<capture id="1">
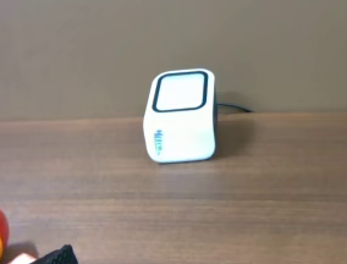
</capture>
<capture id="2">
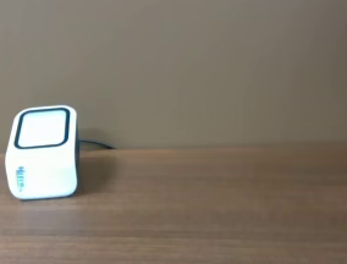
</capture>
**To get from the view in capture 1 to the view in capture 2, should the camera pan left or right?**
Right

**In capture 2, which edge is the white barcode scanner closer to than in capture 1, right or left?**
Left

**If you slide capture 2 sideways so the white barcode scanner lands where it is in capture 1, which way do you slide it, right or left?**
Right

